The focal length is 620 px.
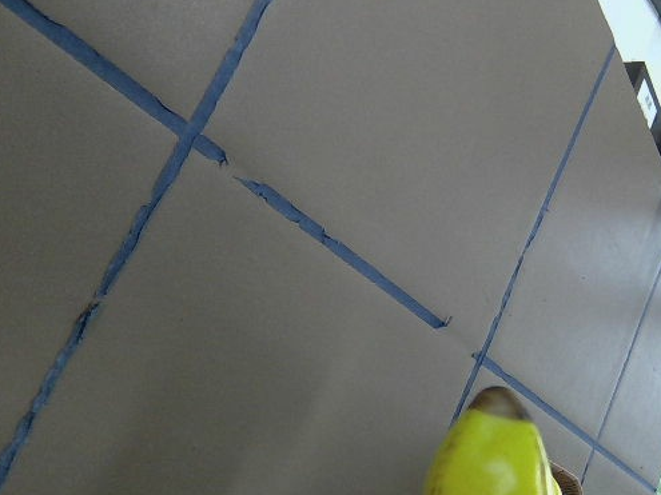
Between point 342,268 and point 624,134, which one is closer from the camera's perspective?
point 342,268

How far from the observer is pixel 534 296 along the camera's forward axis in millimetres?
683

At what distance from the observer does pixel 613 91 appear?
736 millimetres

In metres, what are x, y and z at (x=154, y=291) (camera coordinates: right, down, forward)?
(-0.102, 0.026, 0.362)

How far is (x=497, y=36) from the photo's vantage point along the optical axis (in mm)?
554

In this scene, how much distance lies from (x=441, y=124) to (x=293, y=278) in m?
0.192

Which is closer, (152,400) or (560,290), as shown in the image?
(152,400)

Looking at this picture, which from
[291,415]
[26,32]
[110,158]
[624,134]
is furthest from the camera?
[624,134]

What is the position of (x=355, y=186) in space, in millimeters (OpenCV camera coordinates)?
(19, -45, 461)

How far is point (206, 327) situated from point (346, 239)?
129 millimetres

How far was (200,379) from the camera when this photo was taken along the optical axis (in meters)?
0.393

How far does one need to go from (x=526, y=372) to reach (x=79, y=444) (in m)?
0.511

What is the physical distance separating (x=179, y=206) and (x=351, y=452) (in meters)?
0.263

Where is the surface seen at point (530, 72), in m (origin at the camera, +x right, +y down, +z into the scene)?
(0.194, -0.169, 0.602)

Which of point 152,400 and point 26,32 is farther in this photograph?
point 152,400

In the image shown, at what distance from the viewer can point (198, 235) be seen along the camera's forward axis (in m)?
0.377

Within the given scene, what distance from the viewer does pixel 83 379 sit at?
1.118 feet

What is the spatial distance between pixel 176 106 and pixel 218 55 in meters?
0.040

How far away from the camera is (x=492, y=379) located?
647mm

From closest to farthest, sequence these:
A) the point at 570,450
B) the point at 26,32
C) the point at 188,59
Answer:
the point at 26,32
the point at 188,59
the point at 570,450

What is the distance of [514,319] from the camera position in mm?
660

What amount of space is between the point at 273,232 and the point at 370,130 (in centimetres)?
11.3

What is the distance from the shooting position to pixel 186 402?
38.9cm
